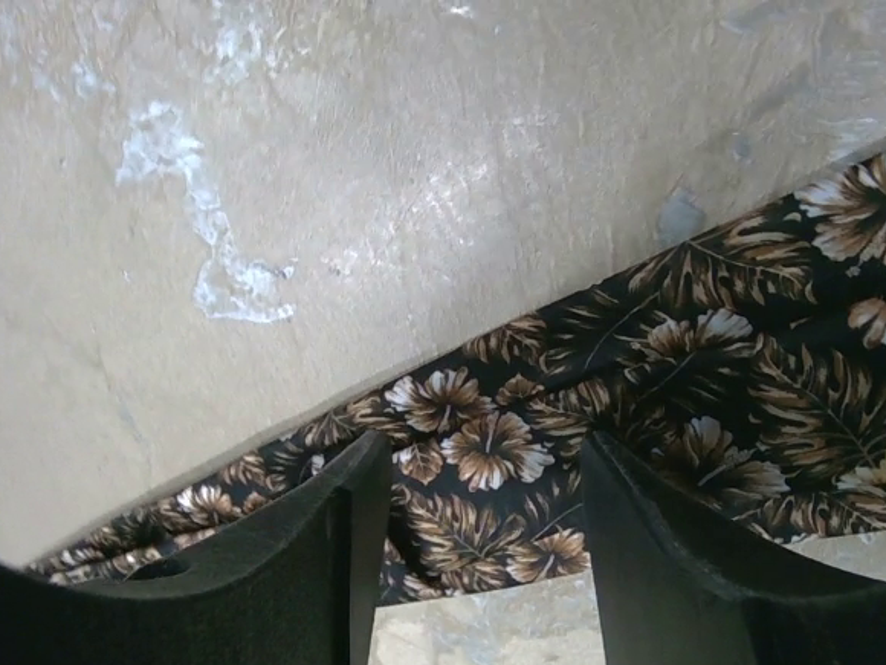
claw tip to the cloth at (851, 363) distance = 3.0in
